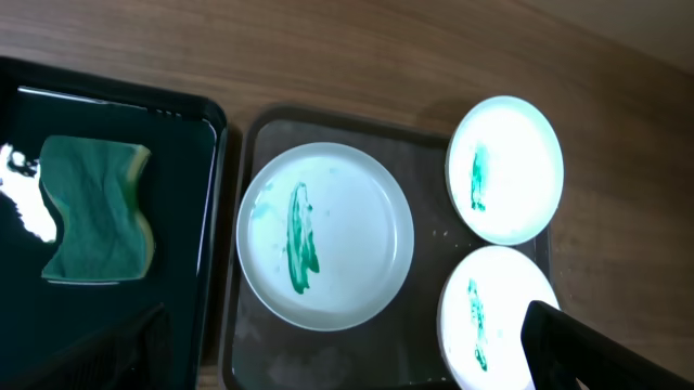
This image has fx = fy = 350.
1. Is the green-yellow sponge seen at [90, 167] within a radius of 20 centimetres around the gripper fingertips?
Nope
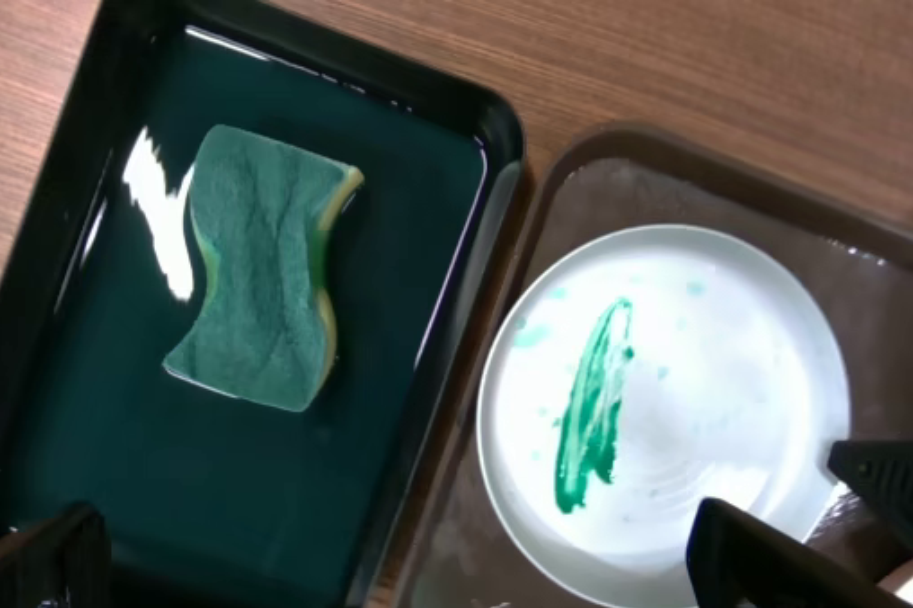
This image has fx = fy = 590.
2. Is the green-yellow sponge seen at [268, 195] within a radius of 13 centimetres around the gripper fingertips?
Nope
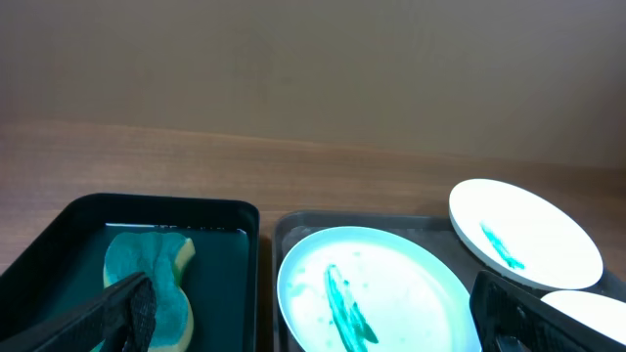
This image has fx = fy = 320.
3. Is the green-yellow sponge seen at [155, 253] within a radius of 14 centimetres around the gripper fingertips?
Nope
